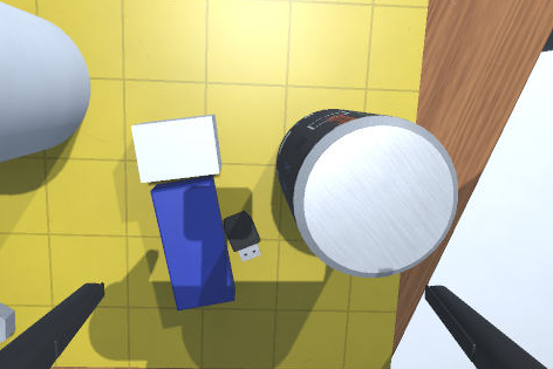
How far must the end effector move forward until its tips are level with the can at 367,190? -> 4.9 cm
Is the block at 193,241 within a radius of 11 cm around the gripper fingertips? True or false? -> False
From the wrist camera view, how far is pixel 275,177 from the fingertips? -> 15.7 cm
